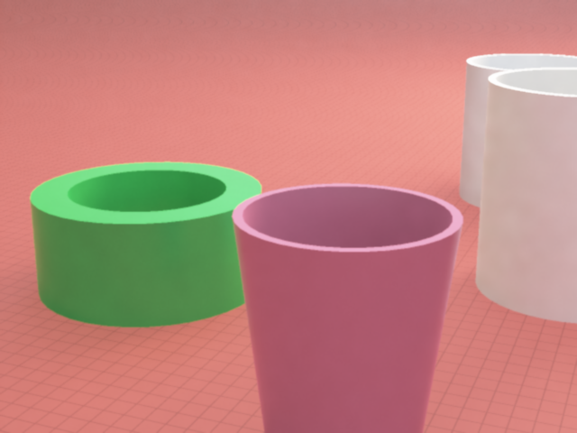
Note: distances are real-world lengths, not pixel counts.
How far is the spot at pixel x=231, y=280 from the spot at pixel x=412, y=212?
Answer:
14.0 cm.
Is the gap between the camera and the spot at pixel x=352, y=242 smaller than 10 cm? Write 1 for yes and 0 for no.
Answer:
0
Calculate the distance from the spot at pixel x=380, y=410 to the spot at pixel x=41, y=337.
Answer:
18.4 cm.
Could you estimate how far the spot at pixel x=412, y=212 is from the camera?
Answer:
29.6 cm.
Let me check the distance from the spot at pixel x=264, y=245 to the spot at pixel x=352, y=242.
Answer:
6.3 cm.
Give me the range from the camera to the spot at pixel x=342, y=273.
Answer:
24.5 cm.
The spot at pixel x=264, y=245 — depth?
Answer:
25.2 cm.
